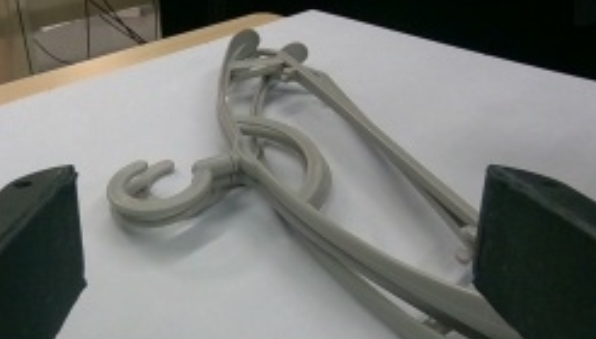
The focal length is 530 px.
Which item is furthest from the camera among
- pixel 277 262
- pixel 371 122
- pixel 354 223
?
pixel 371 122

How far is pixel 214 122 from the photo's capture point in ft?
1.50

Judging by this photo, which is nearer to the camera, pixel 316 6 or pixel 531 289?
pixel 531 289

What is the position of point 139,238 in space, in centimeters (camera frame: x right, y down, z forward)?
(-9.9, 4.3, 31.9)

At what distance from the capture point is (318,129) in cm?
45.2

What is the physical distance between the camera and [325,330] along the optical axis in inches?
10.68

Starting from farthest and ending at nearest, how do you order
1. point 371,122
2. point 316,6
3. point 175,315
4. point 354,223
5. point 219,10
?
1. point 219,10
2. point 316,6
3. point 371,122
4. point 354,223
5. point 175,315

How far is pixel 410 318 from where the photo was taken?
25.9 centimetres

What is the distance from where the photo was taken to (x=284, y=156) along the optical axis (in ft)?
1.33

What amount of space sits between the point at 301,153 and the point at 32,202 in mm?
313

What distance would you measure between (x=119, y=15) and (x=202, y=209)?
67.22 inches

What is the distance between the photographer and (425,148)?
43.3 cm

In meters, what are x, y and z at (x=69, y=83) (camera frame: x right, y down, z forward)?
(-0.254, -0.095, 0.556)

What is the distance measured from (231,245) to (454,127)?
0.24 metres

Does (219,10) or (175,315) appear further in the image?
(219,10)

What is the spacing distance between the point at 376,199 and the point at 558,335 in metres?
0.29

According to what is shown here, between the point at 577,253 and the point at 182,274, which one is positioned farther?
the point at 182,274

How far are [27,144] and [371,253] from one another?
11.65 inches

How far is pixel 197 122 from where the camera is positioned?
17.88 inches

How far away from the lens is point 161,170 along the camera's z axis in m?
0.37

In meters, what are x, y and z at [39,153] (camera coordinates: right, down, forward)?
(-0.204, -0.012, 0.395)

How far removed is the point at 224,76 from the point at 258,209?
0.580ft

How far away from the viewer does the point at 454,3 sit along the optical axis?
1153 mm
